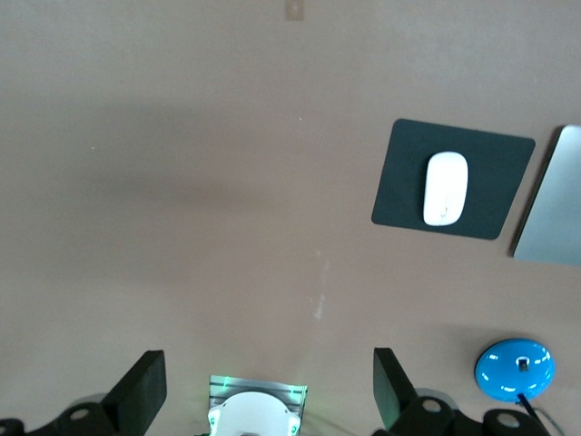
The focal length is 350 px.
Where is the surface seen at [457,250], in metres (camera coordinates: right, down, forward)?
(0.266, 0.046, 0.567)

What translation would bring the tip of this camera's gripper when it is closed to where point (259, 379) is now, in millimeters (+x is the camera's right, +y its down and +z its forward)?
(-57, 248, 527)

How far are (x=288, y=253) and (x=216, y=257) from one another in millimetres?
119

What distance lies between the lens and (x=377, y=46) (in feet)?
1.48

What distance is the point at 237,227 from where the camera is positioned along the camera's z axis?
560 millimetres

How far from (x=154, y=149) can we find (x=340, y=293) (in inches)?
14.85

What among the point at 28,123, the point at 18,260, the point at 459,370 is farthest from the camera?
the point at 459,370

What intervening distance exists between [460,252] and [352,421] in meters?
0.43

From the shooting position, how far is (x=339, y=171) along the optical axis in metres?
0.52

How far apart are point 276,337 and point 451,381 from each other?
355 millimetres

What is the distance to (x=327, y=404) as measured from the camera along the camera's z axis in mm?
716

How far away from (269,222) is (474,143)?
1.057 ft

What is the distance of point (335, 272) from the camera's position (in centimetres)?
58.9

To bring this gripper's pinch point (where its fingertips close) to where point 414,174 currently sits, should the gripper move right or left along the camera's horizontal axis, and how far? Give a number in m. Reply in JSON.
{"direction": "right", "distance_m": 0.189}

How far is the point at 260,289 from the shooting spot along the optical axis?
1.986ft

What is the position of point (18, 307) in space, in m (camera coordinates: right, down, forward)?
(-0.501, 0.156, 0.636)

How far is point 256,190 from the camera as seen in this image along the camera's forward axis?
534mm

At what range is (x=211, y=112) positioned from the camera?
0.49 meters

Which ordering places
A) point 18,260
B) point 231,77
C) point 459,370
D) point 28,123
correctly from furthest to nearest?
point 459,370 > point 18,260 > point 28,123 > point 231,77

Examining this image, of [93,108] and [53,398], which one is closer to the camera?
[93,108]

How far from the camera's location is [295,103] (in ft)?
1.58

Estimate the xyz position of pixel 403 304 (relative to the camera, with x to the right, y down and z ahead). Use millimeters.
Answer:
(192, 144, 611)

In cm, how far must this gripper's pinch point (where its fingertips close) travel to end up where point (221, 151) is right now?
39.6

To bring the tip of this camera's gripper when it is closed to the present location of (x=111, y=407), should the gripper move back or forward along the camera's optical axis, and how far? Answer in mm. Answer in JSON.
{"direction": "back", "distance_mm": 51}

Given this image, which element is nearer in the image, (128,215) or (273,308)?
(128,215)

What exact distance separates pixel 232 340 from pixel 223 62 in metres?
0.47

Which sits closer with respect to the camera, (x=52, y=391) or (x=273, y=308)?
(x=273, y=308)
